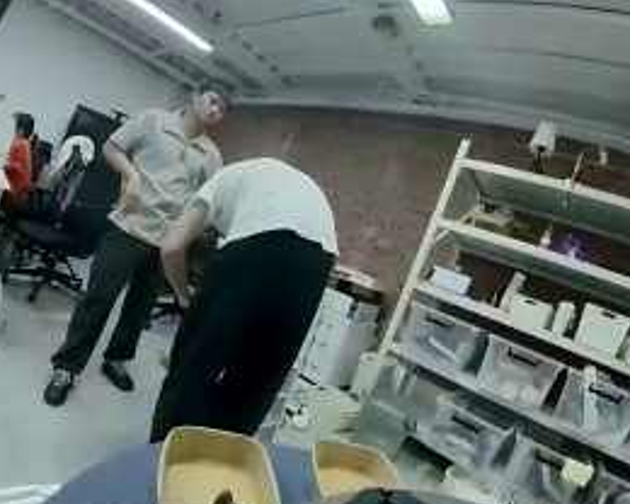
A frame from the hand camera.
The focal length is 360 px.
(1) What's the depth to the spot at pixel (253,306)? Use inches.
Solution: 39.2 inches
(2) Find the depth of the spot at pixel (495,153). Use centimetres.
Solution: 266.3 centimetres
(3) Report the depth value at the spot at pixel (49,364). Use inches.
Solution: 63.2 inches
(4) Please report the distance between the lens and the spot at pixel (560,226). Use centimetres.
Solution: 215.8 centimetres
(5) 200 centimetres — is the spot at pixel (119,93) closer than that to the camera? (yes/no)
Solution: No
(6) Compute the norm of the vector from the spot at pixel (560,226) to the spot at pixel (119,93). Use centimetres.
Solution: 503.7 centimetres
